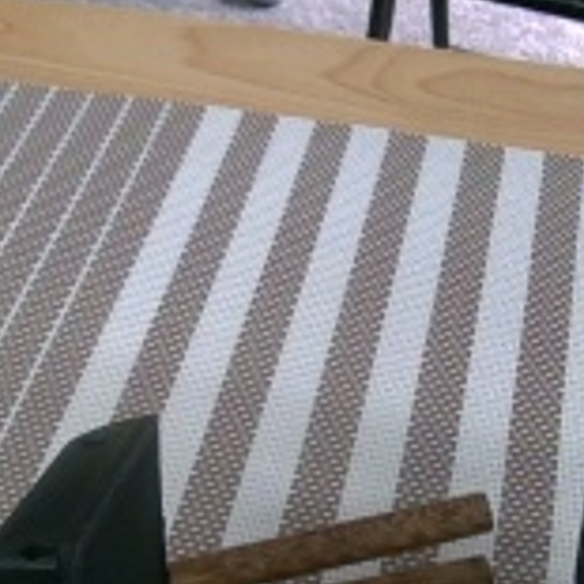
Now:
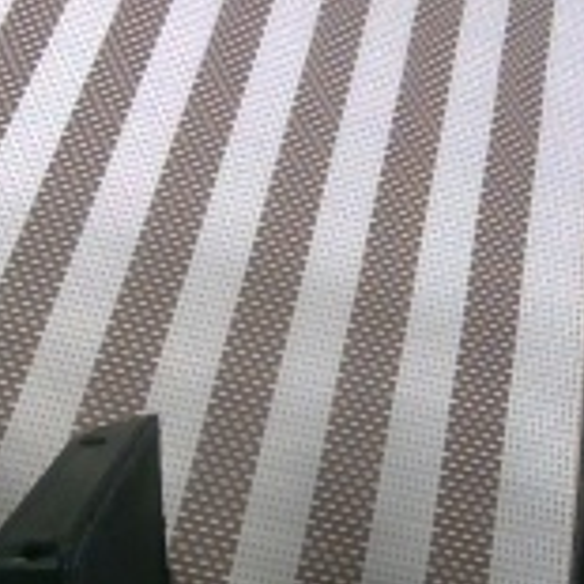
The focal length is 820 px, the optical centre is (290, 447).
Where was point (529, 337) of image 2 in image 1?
out of view
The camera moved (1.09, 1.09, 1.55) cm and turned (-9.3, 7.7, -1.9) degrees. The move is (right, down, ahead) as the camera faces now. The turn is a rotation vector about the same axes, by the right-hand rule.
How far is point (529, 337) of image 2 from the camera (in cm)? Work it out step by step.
In image 1: out of view, so can't triangulate
Estimated depth ≈ 16.7 cm
